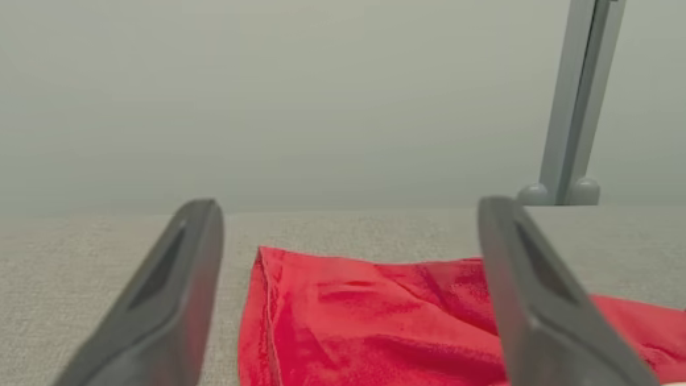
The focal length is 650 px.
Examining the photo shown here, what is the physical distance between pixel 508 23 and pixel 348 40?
183mm

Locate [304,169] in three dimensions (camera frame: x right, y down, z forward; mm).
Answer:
(-47, -29, 793)

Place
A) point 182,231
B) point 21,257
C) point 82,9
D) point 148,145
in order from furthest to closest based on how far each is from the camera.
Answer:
point 148,145 → point 82,9 → point 21,257 → point 182,231

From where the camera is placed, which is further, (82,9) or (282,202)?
(282,202)

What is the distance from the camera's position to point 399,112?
0.766 m

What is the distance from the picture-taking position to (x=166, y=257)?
9.3 centimetres

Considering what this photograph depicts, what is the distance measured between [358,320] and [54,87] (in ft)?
1.796

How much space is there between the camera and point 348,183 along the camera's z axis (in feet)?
2.646

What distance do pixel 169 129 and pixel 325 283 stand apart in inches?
17.82

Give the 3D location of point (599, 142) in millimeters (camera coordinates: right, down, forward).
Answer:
(329, -64, 818)

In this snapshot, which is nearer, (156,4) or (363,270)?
(363,270)

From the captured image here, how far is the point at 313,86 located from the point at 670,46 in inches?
17.01

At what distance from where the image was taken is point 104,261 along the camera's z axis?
0.438 meters

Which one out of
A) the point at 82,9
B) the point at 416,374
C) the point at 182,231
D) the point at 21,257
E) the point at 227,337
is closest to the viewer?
the point at 182,231

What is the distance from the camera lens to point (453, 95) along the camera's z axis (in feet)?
2.499

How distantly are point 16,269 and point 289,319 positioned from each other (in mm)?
209

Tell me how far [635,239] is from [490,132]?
1.136ft

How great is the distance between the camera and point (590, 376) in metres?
0.071

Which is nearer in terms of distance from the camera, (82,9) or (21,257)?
(21,257)

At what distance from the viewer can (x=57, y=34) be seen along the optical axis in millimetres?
695

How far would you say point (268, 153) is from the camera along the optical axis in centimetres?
77.9

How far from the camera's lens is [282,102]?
2.458 ft

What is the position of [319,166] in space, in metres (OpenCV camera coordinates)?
(-0.028, -0.032, 0.793)
